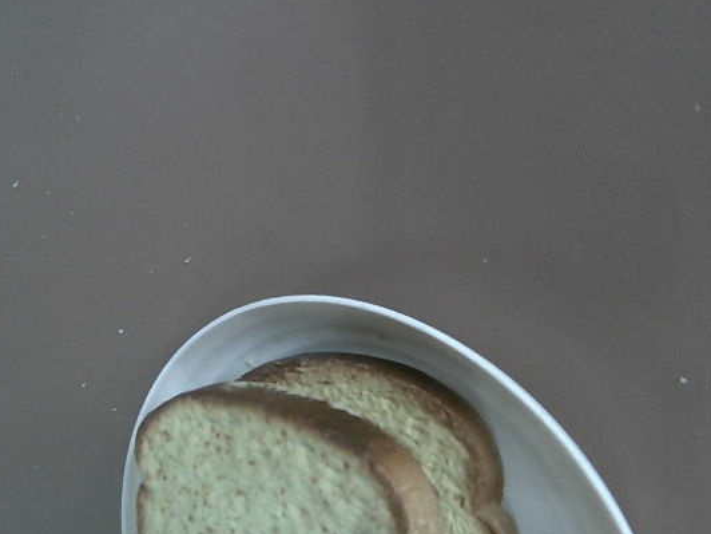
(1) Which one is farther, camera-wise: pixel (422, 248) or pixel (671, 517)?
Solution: pixel (422, 248)
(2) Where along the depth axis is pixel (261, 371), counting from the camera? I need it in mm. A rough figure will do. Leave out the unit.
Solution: 218
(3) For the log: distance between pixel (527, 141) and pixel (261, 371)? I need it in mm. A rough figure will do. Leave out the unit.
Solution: 117
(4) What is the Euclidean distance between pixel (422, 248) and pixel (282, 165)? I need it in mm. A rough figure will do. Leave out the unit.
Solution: 66
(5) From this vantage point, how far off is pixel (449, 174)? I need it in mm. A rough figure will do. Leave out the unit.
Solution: 201
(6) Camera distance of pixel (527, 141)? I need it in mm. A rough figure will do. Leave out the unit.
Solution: 188
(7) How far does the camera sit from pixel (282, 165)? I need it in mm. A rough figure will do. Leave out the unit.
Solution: 234
